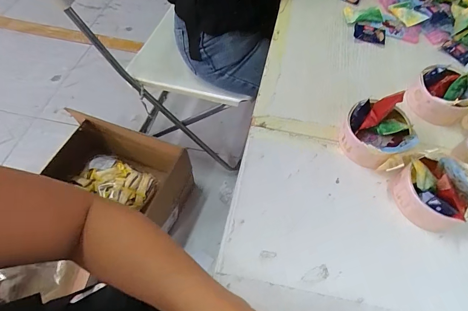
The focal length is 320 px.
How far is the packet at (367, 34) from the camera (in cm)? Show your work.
Opposite edges: (354, 30), (385, 37)
Real size ≈ 5.6 cm
Size in the image = √((385 − 354)² + (37 − 30)²) = 32 px
Distance = focal length × real size / size in the image = 320 × 5.6 / 32 = 56.0 cm
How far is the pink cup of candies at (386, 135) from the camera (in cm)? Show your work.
Opposite edges: (338, 139), (418, 139)
Real size ≈ 10.0 cm
Size in the image = 418 − 338 = 80 px
Distance = focal length × real size / size in the image = 320 × 10.0 / 80 = 40.0 cm
